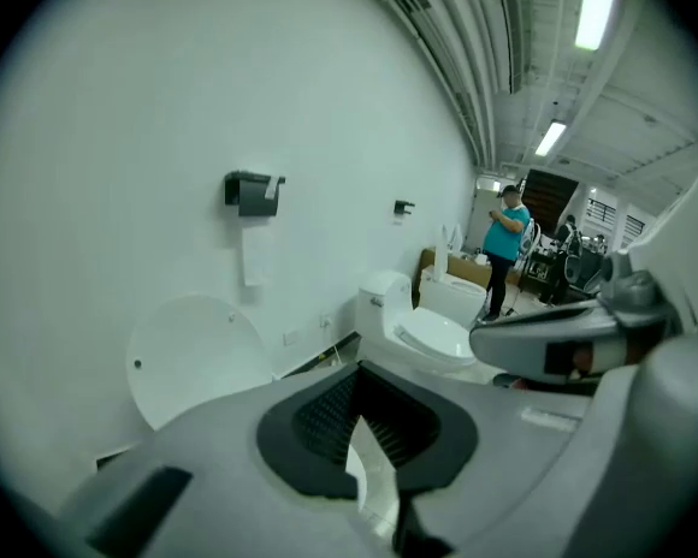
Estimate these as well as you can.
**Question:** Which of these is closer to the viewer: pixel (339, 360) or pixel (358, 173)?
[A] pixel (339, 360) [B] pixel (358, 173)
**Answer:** [B]

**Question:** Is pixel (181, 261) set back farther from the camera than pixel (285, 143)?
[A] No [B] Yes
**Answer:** [A]

